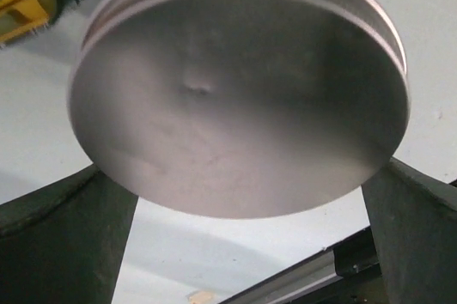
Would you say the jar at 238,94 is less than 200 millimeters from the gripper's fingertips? yes
